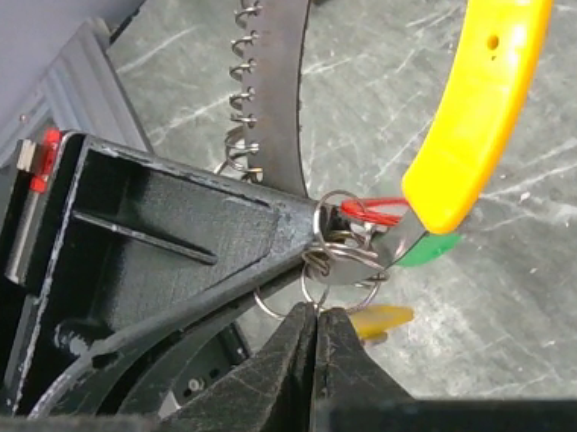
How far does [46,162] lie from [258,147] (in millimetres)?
66

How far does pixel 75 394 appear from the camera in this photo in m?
0.185

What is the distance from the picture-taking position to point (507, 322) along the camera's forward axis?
0.377 meters

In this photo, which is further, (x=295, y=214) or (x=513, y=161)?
(x=513, y=161)

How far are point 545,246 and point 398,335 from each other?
120 millimetres

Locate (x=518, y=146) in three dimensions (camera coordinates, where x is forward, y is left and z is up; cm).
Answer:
(38.4, -15.2, 4.6)

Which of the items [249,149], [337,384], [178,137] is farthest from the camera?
[178,137]

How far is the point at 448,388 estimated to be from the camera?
1.298 ft

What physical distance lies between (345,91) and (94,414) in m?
0.327

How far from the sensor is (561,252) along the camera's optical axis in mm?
363

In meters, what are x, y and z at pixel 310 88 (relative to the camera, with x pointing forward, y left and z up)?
(0.481, -0.018, 0.101)

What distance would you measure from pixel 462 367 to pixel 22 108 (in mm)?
557

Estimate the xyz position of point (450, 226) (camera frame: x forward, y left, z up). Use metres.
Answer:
(0.128, -0.035, -0.002)

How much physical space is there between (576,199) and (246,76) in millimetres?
267

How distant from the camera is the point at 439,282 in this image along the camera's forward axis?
40.6 cm

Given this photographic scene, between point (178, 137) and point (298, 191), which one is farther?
point (178, 137)

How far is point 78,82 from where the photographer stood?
641 millimetres

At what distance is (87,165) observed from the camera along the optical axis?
7.29 inches

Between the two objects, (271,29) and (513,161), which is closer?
(271,29)

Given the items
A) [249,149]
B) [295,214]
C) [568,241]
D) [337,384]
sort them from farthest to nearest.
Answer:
1. [568,241]
2. [249,149]
3. [295,214]
4. [337,384]

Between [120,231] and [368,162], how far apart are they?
11.40 inches

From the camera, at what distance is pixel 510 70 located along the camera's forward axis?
0.368 feet

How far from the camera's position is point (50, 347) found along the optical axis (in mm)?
189
